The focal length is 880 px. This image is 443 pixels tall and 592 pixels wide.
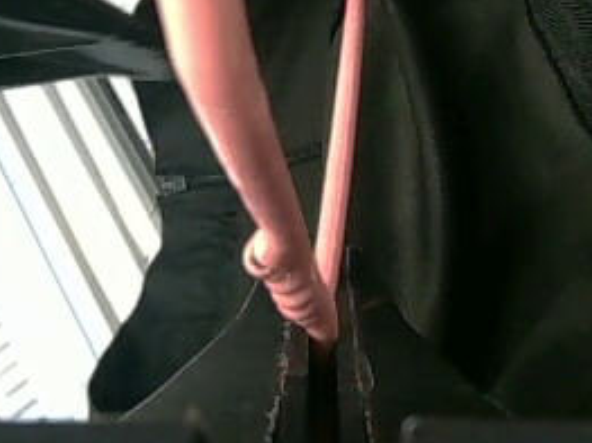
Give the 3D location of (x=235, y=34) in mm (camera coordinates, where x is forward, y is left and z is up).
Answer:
(73, 5, 16)

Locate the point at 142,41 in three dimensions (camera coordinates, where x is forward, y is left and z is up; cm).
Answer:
(23.5, 4.1, 4.8)

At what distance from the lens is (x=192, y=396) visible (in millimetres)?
86

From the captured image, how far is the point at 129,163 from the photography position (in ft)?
1.425

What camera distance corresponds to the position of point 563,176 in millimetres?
258

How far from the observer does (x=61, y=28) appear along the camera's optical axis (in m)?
0.213

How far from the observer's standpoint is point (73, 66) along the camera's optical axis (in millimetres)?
252

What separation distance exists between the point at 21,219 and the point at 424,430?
1.472 ft

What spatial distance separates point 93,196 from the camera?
0.441m

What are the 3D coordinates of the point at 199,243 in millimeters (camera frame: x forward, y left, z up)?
(337, 36, -8)

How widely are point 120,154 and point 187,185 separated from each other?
0.106m

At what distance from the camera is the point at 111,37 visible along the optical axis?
0.745ft

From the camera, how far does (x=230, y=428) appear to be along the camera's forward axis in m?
0.077

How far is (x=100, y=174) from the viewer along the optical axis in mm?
440
